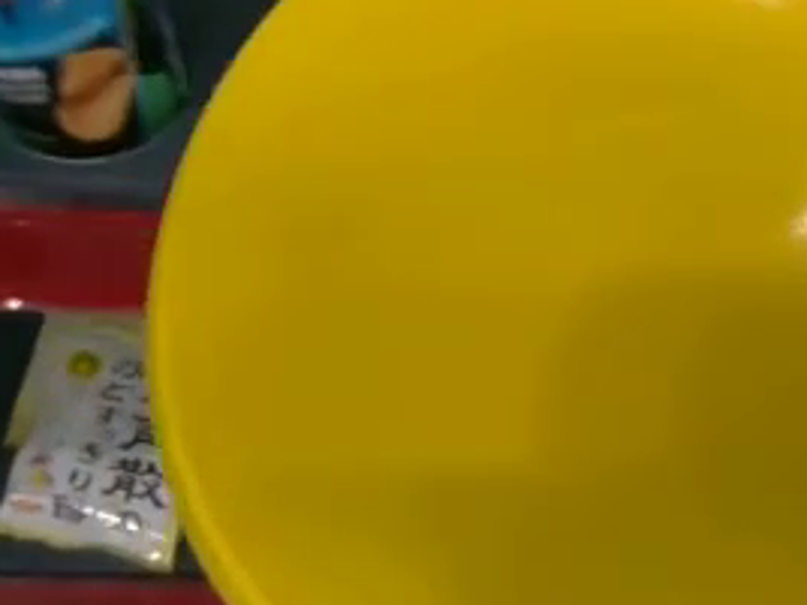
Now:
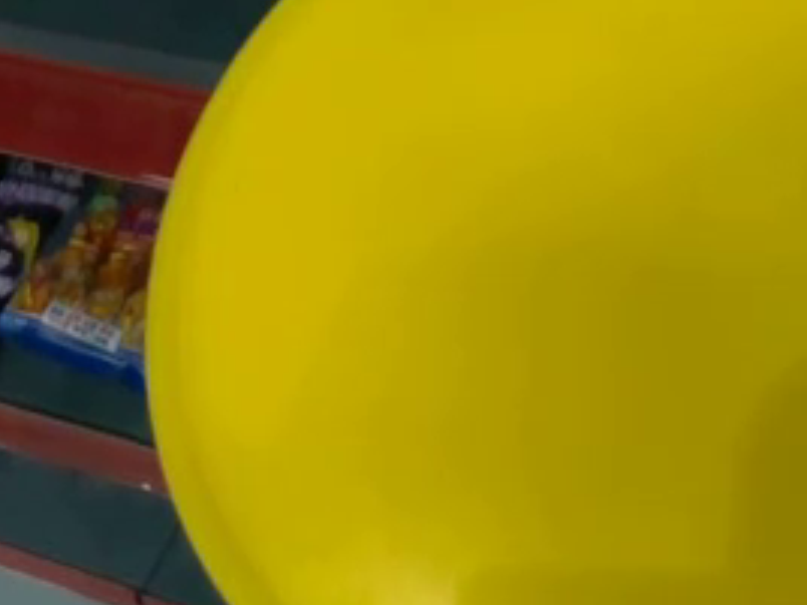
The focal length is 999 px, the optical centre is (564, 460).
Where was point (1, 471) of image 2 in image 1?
out of view
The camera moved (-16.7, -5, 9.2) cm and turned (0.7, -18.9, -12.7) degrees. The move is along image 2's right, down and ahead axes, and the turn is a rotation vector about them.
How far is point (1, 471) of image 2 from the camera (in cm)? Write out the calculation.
Match in image 1: out of view, so can't triangulate
Estimated depth: about 126.7 cm
